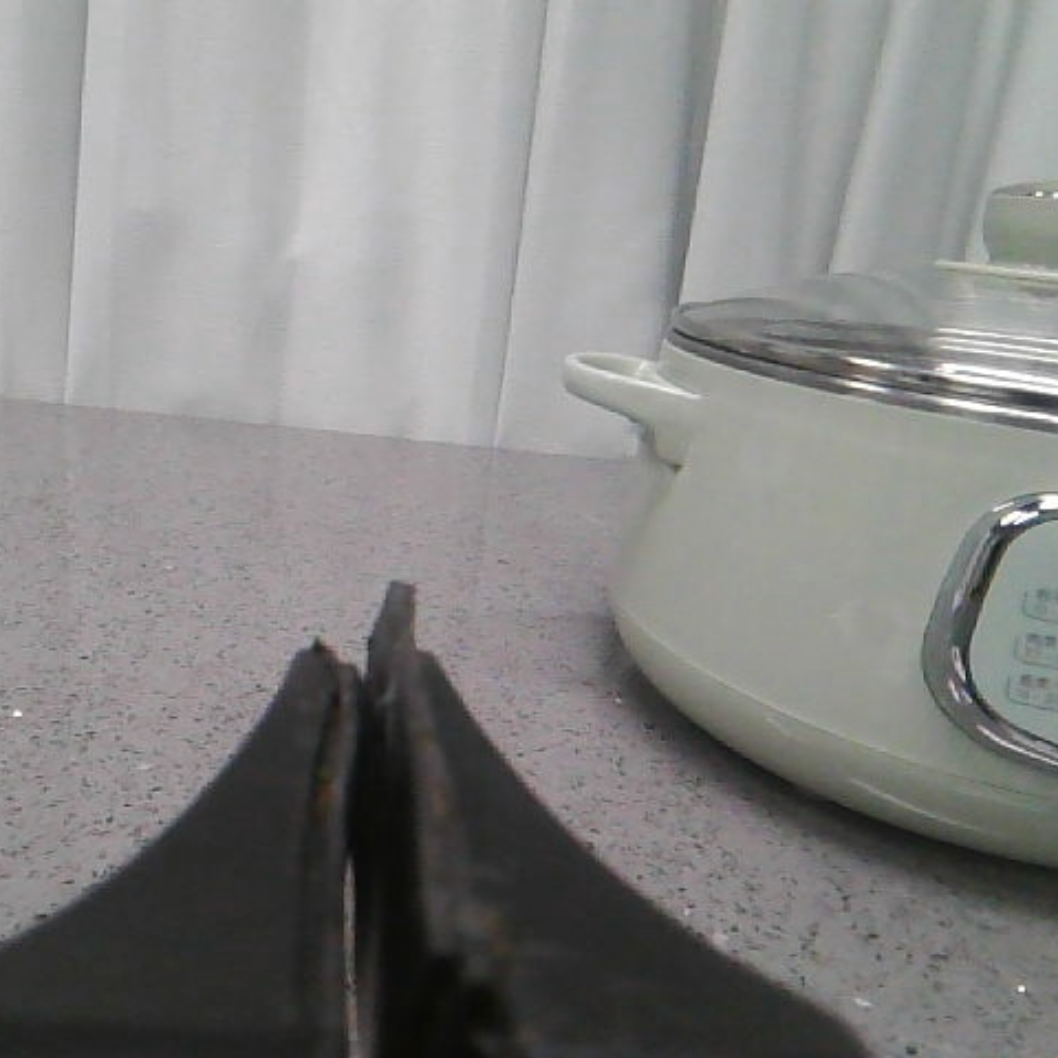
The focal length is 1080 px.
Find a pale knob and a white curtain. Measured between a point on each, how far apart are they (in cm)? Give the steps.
Pale knob: pixel (1037, 223), depth ≈ 35.3 cm
White curtain: pixel (221, 197), depth ≈ 74.6 cm
Gap across the image ≈ 34.0 cm
Depth gap = 74.6 − 35.3 = 39.3 cm
Straight-line distance = √(gap across the image² + depth gap²) = √(34.0² + 39.3²) = 52.0 cm
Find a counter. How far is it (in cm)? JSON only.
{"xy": [1, 640], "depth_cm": 40.5}
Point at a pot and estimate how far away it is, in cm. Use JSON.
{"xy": [871, 598], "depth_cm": 30.0}
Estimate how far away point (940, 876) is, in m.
0.308
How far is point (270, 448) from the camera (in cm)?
73.0
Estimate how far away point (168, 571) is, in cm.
48.8
